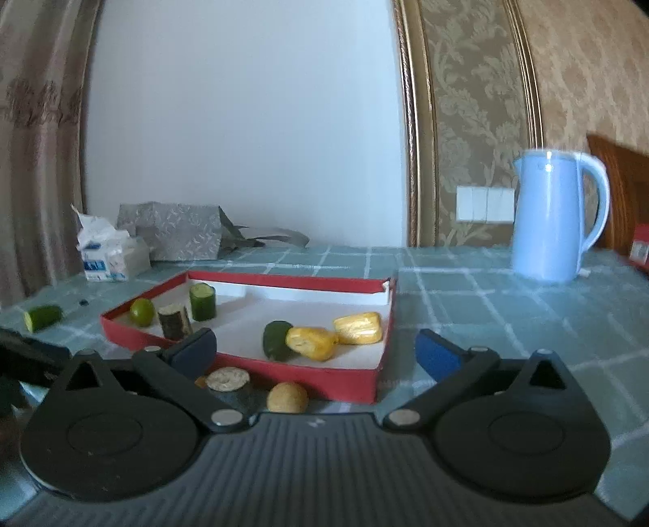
Please give distance of point (185, 126) from point (168, 88). I need it in mm.

185

Report the depth value at point (163, 248). I need it in mm.

618

Is point (168, 88) at a shallower depth than point (316, 286)? (Y/N)

N.

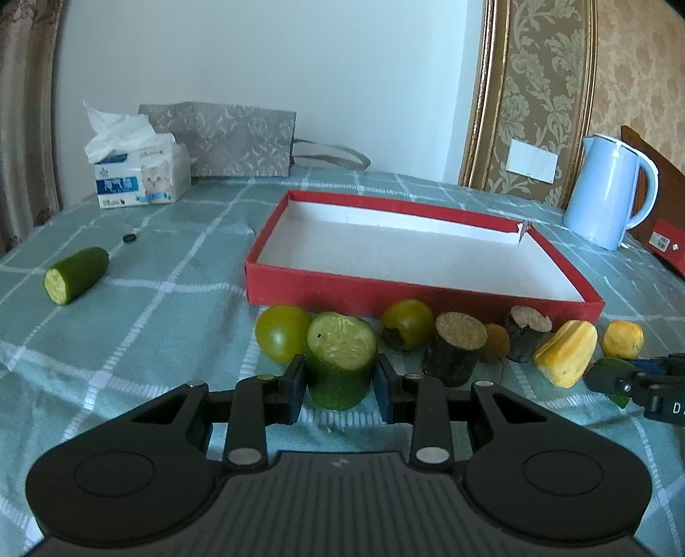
Please give distance of point (543, 355) from point (520, 277). I need it in mm.

153

Report the depth value at point (594, 200). I need it in mm.

495

Is point (520, 277) at a shallower depth than point (371, 438)? (Y/N)

N.

